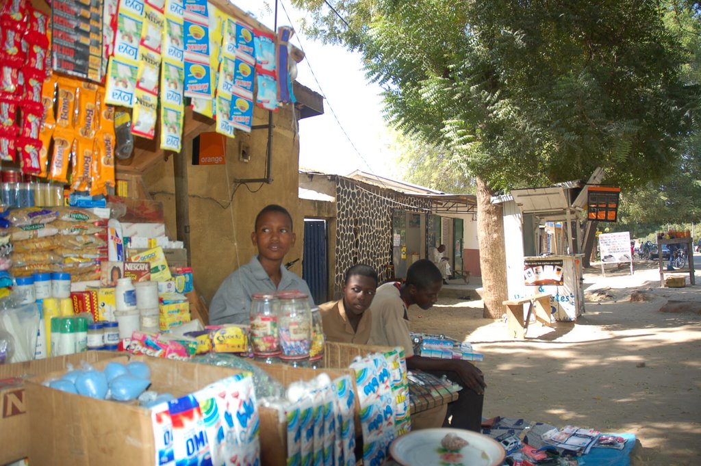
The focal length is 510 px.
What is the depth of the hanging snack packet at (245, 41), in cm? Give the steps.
Endpoints: (236, 23), (253, 64)
Physical span ~ 34.9 cm
Apparent span = sqrt((253 - 236)**2 + (64 - 23)**2) = 44 px
Distance = focal length * physical span / apparent span = 510 * 34.9 / 44 = 404.5 cm
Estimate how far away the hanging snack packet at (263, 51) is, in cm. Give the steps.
Endpoints: (263, 32), (267, 74)
Physical span ~ 34.9 cm
Apparent span = sqrt((267 - 263)**2 + (74 - 32)**2) = 42 px
Distance = focal length * physical span / apparent span = 510 * 34.9 / 42 = 423.8 cm
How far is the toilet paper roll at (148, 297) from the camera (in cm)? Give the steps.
Endpoints: (146, 281), (146, 309)
Physical span ~ 16.3 cm
Apparent span = 309 - 281 = 28 px
Distance = focal length * physical span / apparent span = 510 * 16.3 / 28 = 296.9 cm
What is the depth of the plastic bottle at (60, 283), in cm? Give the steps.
Endpoints: (61, 272), (61, 298)
Physical span ~ 15.0 cm
Apparent span = 298 - 272 = 26 px
Distance = focal length * physical span / apparent span = 510 * 15.0 / 26 = 294.2 cm
